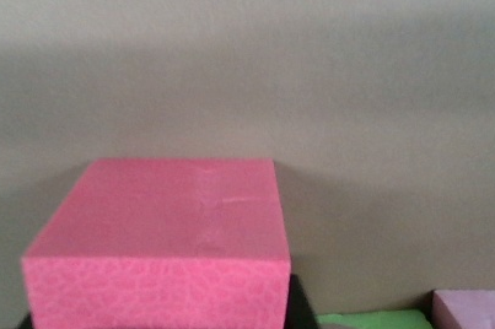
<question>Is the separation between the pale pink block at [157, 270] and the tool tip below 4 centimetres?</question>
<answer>Nope.</answer>
